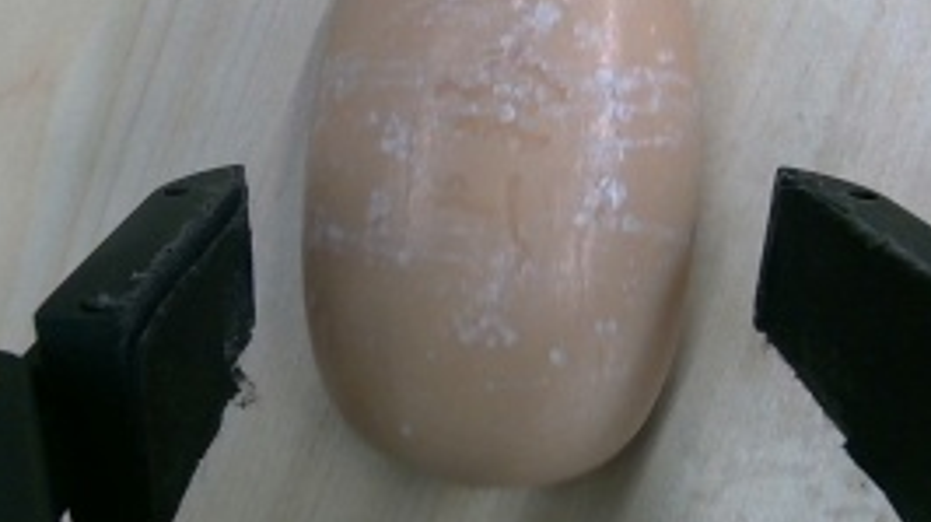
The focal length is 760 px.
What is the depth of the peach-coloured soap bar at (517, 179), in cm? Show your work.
Actual size ≈ 5.6 cm
Opposite edges: (308, 166), (696, 191)
Size in the image = √((696 − 308)² + (191 − 166)²) = 389 px
Distance = focal length × actual size / size in the image = 760 × 5.6 / 389 = 10.9 cm
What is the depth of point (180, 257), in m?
0.07
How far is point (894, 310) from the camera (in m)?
0.07
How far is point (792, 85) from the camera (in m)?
0.13
